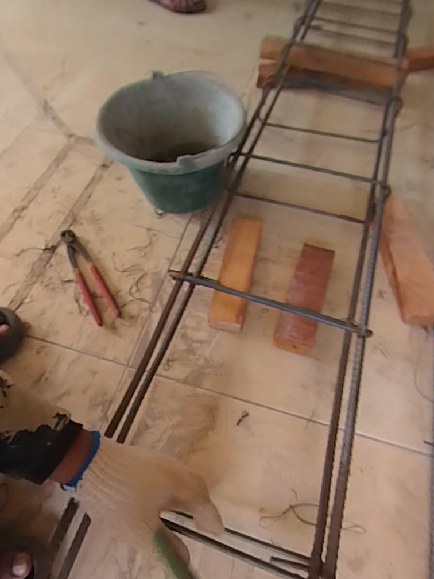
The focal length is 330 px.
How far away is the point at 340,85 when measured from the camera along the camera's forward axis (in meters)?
0.96

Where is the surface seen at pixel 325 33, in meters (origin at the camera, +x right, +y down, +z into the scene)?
(0.398, -0.939, 1.191)

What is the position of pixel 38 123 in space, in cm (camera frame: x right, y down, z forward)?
(-47.9, -44.7, 87.4)

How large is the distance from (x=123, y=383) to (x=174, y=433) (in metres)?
0.11

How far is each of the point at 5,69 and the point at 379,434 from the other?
131.4 cm

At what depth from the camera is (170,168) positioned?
52.9cm

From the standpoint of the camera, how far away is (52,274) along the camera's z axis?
625 mm

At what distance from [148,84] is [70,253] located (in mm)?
365

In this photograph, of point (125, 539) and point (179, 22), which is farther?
point (179, 22)

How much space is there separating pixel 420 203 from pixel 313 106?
430 mm

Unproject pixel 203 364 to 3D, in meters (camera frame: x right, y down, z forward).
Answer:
(-0.022, 0.124, 0.537)

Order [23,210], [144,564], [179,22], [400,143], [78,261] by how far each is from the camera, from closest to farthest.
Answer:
1. [144,564]
2. [78,261]
3. [23,210]
4. [400,143]
5. [179,22]

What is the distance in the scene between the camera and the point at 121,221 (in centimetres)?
69.1

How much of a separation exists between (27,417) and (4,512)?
0.24m

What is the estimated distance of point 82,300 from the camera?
599 millimetres

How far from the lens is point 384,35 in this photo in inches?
52.77

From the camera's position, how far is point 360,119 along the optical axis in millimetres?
908

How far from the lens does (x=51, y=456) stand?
11.99 inches

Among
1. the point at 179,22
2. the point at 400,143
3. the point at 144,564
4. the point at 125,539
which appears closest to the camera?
the point at 125,539

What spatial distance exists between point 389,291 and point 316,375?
0.22 meters

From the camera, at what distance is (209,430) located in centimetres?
48.5

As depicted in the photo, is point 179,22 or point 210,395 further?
point 179,22

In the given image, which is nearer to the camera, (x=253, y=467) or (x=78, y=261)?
(x=253, y=467)
